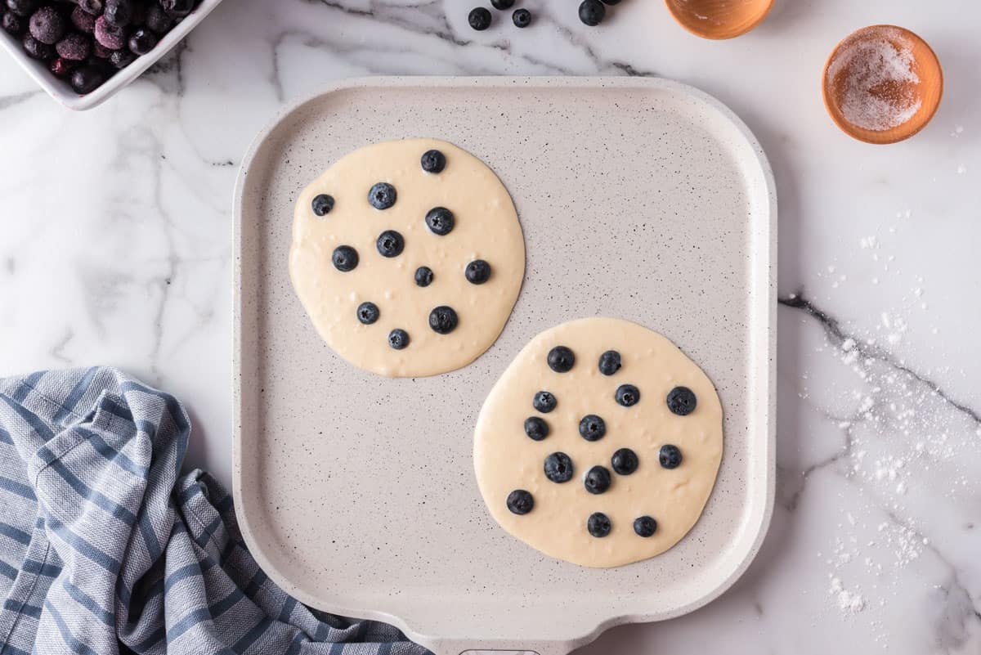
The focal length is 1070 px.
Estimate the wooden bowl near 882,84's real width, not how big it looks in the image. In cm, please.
~6.3 cm.
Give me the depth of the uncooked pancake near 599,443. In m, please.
~0.548 m.
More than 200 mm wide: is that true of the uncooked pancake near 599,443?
No.
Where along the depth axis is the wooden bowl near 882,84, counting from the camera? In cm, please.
~55.4 cm.
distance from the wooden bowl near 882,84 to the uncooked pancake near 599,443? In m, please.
~0.235 m.
